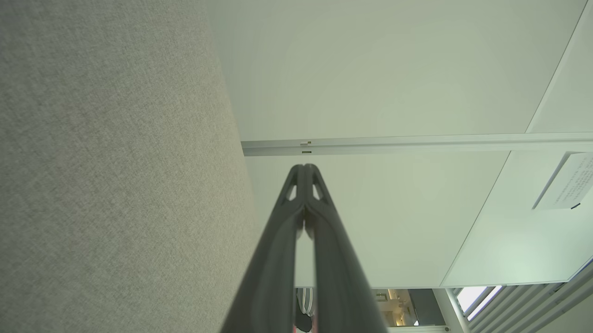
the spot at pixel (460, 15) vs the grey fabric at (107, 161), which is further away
Probably the spot at pixel (460, 15).
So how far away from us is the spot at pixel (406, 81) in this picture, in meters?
Roughly 0.658 m.
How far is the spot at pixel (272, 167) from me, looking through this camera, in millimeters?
The camera is 880 mm from the spot at pixel (272, 167).
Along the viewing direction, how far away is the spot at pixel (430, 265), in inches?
Around 47.2 in.
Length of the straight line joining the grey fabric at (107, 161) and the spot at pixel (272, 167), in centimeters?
Best guess: 72.6 cm.
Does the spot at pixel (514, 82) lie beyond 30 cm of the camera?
Yep.
